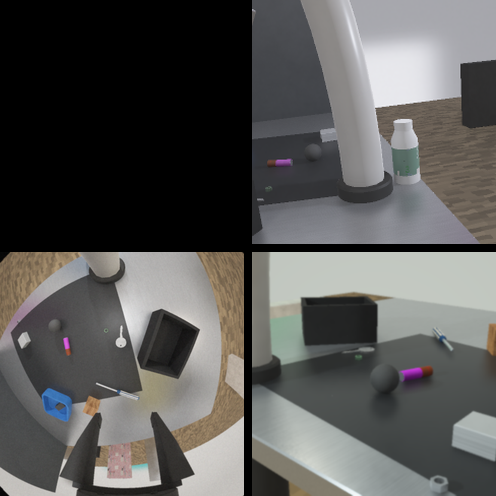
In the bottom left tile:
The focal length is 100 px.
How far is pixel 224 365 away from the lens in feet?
3.46

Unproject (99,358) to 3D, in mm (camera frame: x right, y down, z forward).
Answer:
(-63, -43, 288)

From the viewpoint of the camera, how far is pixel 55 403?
377 millimetres

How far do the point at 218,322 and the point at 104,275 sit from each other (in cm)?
37.1

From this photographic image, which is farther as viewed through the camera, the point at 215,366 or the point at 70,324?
the point at 215,366

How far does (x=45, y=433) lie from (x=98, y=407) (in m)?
0.56

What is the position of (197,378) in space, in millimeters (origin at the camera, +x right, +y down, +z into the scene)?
(276, 16, 313)

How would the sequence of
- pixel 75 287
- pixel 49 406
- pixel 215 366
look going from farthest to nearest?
pixel 49 406
pixel 215 366
pixel 75 287

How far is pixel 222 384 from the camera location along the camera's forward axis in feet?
3.98

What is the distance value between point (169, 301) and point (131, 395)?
0.989 ft

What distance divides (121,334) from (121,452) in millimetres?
1600

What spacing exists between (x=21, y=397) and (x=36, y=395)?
0.17m

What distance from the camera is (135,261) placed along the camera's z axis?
0.16 meters

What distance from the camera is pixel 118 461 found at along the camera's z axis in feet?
3.70

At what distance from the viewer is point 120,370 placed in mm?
305

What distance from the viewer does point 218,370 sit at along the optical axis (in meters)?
0.29

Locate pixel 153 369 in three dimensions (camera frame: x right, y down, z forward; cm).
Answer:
(6.8, -1.0, 22.3)

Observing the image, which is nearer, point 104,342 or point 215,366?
point 104,342

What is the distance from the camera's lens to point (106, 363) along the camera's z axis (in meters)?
0.29

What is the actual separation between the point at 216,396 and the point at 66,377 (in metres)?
2.22

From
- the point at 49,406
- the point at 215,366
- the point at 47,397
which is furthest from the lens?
the point at 49,406

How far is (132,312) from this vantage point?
9.01 inches

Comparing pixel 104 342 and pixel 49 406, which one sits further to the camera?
pixel 49 406
